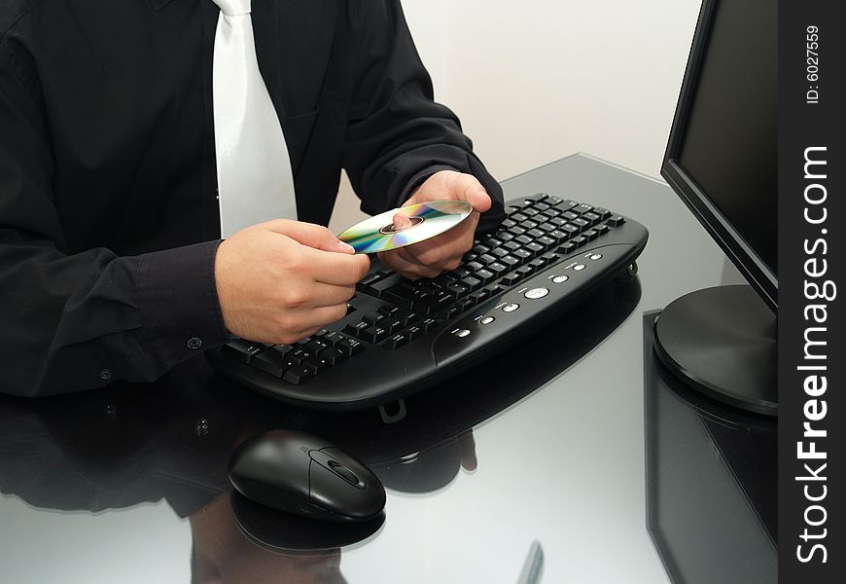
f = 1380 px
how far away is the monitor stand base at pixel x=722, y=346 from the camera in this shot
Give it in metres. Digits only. 1.185
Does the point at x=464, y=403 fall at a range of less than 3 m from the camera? yes
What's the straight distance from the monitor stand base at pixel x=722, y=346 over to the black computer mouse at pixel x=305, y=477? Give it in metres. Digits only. 0.404
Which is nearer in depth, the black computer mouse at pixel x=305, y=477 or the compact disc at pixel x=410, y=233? black computer mouse
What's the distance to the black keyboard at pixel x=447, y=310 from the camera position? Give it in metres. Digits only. 1.178
